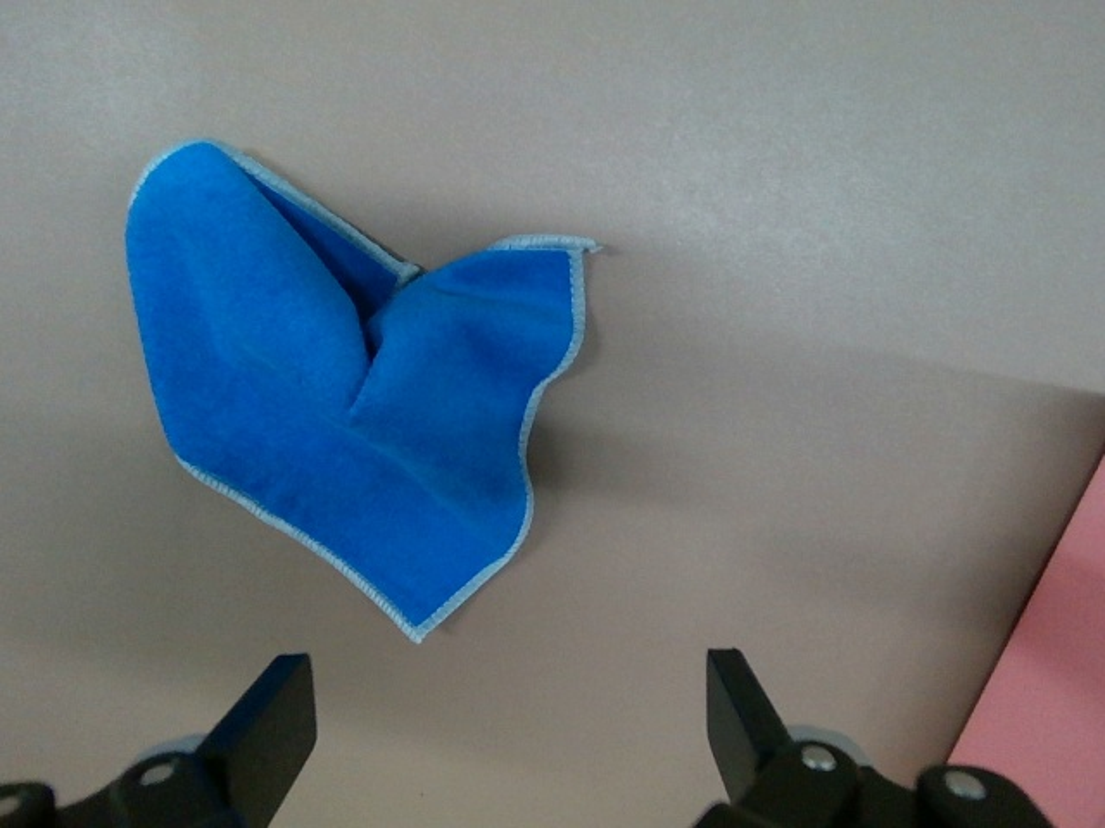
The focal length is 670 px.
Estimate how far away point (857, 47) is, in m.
0.255
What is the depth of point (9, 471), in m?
0.342
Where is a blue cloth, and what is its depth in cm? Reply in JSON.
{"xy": [347, 388], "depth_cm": 24.6}
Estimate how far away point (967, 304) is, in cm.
27.7
